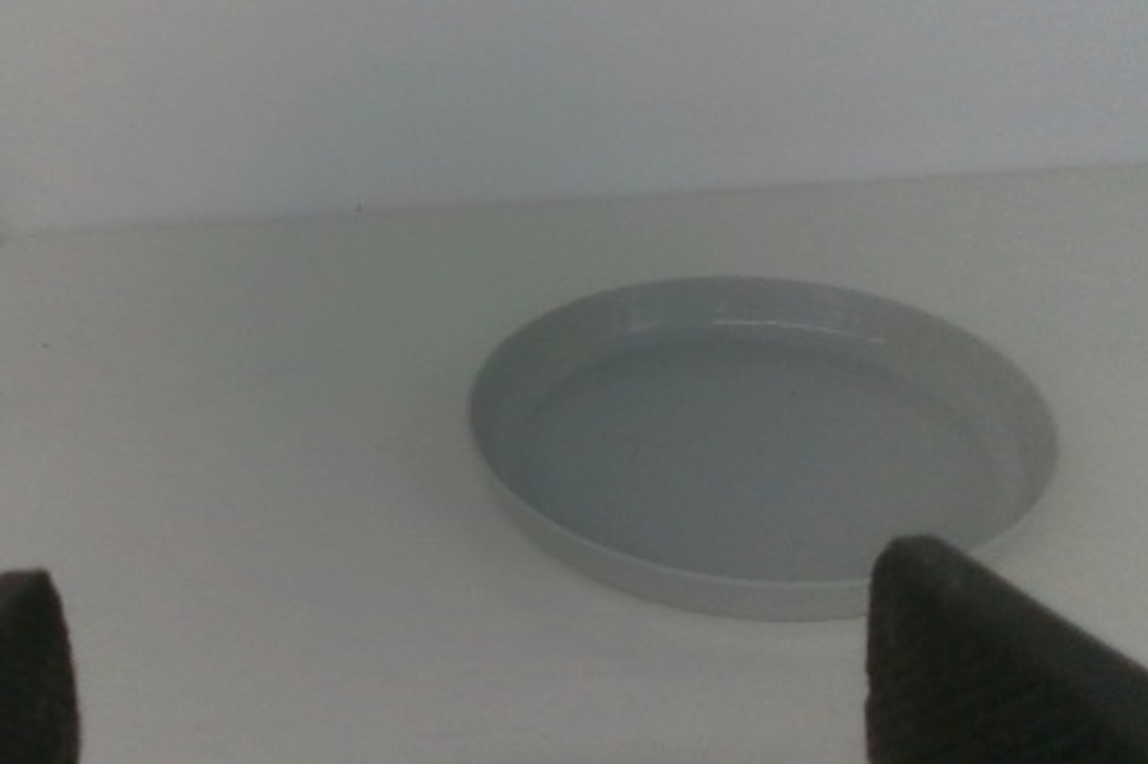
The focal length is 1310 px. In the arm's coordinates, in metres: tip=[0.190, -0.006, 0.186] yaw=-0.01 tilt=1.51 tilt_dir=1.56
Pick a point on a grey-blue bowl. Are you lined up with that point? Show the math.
Grey-blue bowl: pixel (756, 435)
Spot straight below the gripper: below the image
Gap right in the image ≈ 0.099 m
Gap up in the image ≈ 0.292 m
Image right, in the arm's axes = (cos(yaw), sin(yaw)) = (cos(-0.01), sin(-0.01)) = (1.000, -0.010)
Image up, in the arm's axes = (-sin(yaw), cos(yaw)) = (0.010, 1.000)
Move = gap right × image right + gap up × image up = 0.099 × (1.000, -0.010) + 0.292 × (0.010, 1.000) = (0.102, 0.291) m
New position = tip + move = (0.190, -0.006) + (0.102, 0.291) = (0.292, 0.285) m
Distance to move = √(0.102² + 0.291²) = 0.308 m
Lined up (within 0.02 m)? 0.308 ≥ 0.02, so no
